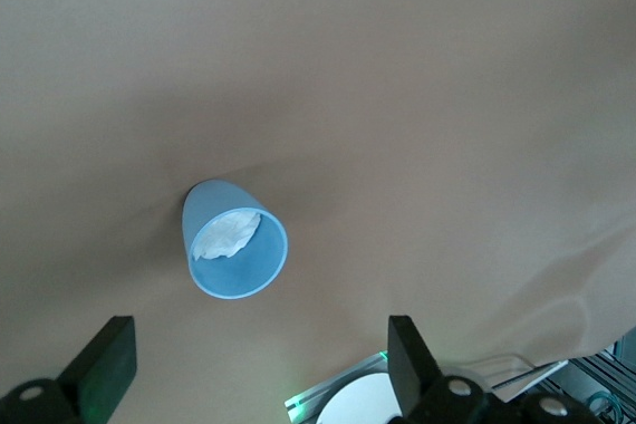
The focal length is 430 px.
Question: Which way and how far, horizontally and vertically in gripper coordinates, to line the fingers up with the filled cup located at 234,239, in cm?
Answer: Left by 3.9 cm; down by 2.6 cm.

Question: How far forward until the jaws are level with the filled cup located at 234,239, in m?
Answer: 0.221 m.

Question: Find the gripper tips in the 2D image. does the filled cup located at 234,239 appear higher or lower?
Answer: Higher.

